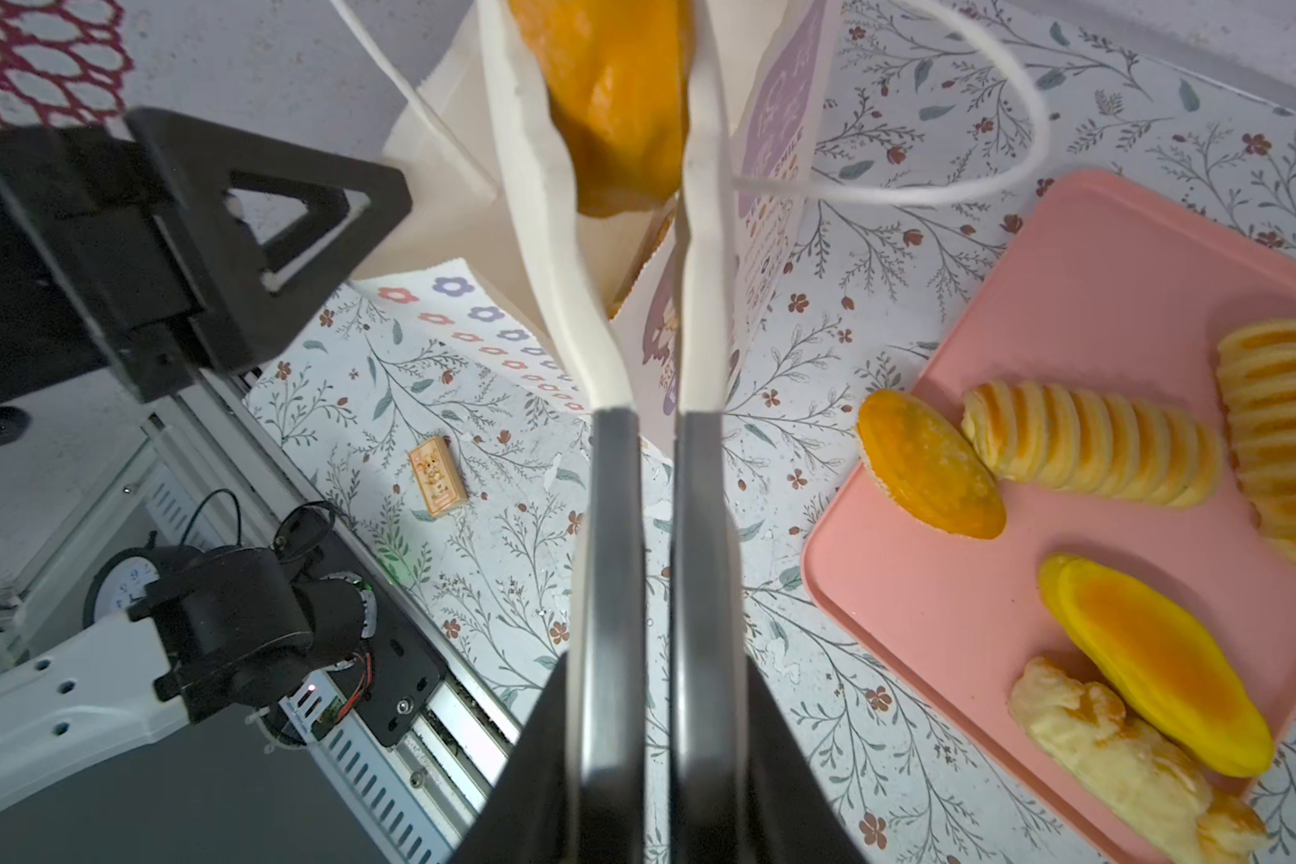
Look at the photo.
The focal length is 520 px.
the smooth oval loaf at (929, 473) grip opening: 6 cm
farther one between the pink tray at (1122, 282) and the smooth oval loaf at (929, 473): the pink tray
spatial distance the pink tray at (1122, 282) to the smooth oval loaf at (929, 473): 22 cm
